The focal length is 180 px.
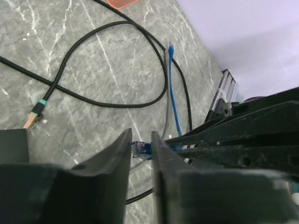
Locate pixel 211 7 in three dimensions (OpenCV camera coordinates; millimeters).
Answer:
(214, -364, 624)

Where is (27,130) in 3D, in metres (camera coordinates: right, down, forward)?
(-0.151, 0.021, 0.224)

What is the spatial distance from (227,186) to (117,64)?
0.350m

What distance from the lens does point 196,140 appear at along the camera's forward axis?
16.6cm

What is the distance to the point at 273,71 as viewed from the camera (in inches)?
26.16

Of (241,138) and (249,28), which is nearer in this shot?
(241,138)

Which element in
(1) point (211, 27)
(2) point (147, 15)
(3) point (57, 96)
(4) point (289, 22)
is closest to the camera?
(3) point (57, 96)

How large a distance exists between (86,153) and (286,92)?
24.6 centimetres

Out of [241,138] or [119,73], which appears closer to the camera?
[241,138]

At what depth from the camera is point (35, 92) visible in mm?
244

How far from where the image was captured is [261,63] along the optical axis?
2.176ft

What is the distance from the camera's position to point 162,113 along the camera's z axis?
0.400 meters

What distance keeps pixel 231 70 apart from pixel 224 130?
65.7 centimetres

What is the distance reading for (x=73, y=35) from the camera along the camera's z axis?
0.308 meters

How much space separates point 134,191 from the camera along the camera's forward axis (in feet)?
0.988

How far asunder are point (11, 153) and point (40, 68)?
0.414ft

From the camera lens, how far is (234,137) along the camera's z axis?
0.490 ft
